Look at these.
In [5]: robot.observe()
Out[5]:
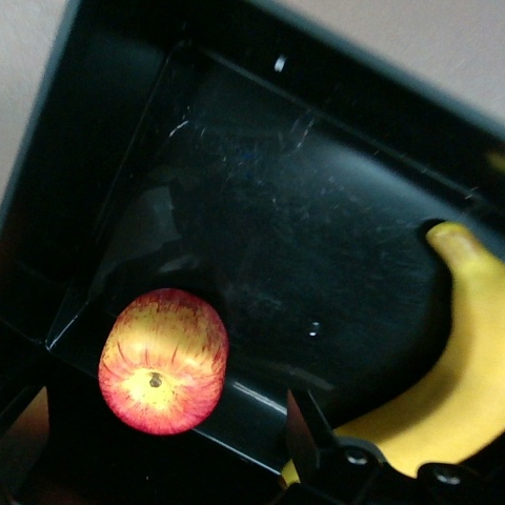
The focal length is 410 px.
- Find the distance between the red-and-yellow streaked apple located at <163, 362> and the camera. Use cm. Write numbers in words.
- twenty centimetres
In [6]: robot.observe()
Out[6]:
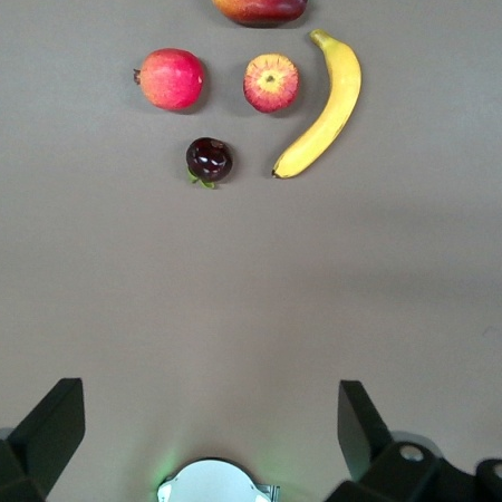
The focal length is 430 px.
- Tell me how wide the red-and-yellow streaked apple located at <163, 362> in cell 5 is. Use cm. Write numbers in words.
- six centimetres
